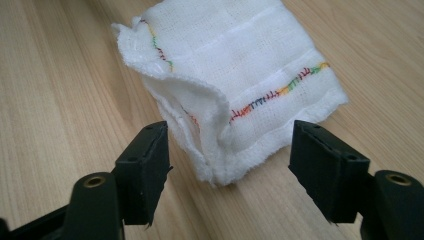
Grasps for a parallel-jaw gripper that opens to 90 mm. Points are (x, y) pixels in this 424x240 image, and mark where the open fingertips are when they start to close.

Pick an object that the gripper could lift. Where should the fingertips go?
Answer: [[136, 100], [187, 62]]

